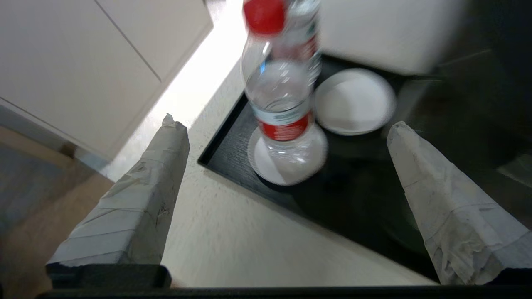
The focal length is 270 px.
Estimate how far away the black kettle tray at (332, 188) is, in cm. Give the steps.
Physical size ~ 12.0 cm
Edges: (316, 222), (359, 135)
Size in pixels = sqrt((359 - 316)**2 + (222 - 135)**2) = 97 px
Depth = focal length * physical size / size in pixels = 270 * 12.0 / 97 = 33.4 cm
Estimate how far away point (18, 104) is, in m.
1.017
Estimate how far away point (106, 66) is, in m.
1.260
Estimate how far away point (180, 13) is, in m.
1.528
